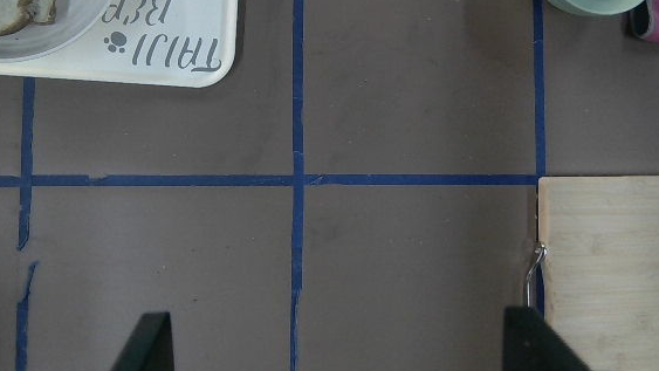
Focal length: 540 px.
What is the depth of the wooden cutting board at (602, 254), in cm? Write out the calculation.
Physical size ≈ 18.1 cm
Edges: (602, 177), (602, 370)
Size in pixels = 370 - 177 = 193 px
Depth = focal length × physical size / size in pixels = 540 × 18.1 / 193 = 50.6 cm
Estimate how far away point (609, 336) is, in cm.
51.0
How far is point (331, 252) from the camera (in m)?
0.51
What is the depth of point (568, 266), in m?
0.51
